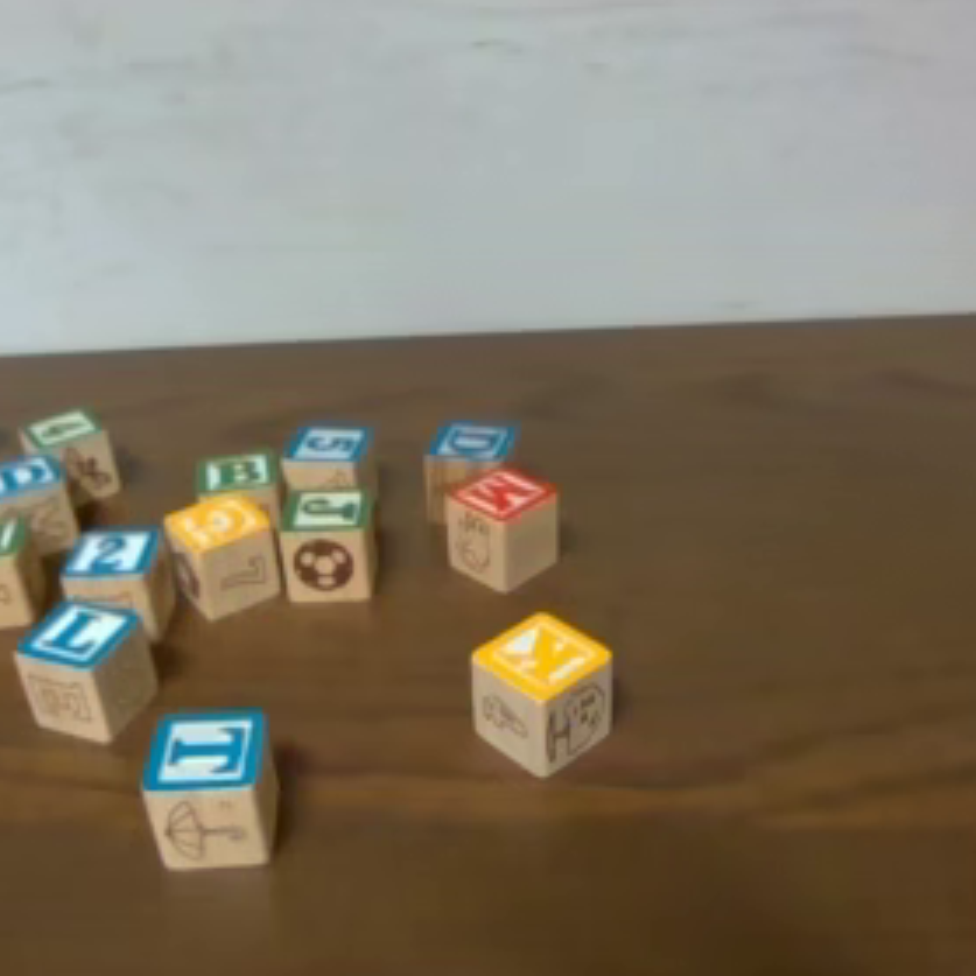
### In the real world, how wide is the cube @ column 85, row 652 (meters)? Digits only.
0.042

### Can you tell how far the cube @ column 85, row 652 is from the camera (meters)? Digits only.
0.346

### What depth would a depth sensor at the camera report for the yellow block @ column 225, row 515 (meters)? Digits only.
0.408

